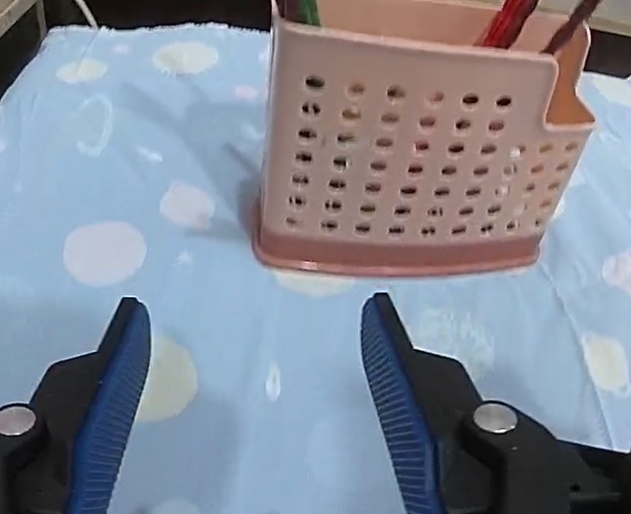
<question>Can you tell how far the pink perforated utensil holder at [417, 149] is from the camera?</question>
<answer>Somewhere near 0.287 m.</answer>
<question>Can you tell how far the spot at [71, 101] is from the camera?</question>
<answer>Somewhere near 0.419 m.</answer>
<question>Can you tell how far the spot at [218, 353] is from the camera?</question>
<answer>Somewhere near 0.294 m.</answer>
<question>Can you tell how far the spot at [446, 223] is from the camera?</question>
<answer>Somewhere near 0.323 m.</answer>
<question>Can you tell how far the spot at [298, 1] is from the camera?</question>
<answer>Somewhere near 0.231 m.</answer>
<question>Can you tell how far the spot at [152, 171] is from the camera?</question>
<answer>Somewhere near 0.377 m.</answer>
